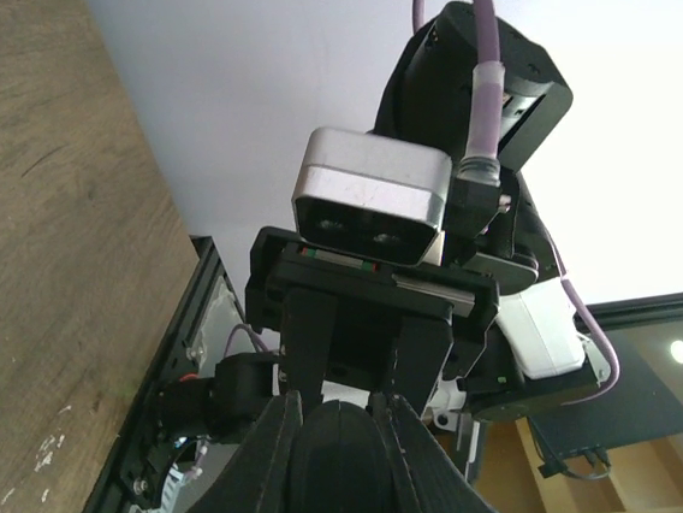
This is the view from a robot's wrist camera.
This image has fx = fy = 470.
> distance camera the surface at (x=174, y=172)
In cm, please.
70.8 cm from the camera.
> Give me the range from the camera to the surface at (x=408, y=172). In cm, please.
12.8 cm or so.
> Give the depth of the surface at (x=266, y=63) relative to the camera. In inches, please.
About 24.5 in from the camera.
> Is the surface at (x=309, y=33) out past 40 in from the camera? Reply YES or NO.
NO
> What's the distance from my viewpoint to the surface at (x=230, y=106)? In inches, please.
Estimated at 25.8 in.
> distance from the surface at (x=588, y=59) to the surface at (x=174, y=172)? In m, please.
Straight line: 0.604 m.
